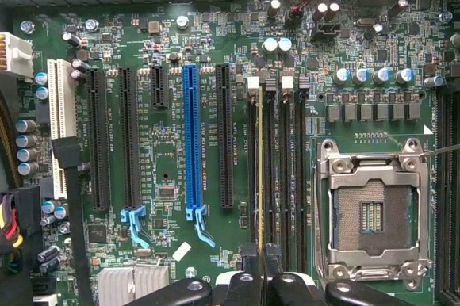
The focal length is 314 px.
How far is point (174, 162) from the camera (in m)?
0.21
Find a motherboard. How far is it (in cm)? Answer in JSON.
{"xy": [163, 154], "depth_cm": 20.7}
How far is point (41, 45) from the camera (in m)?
0.20
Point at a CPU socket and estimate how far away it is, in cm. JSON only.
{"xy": [374, 214], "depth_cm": 20.7}
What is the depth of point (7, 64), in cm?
18.0
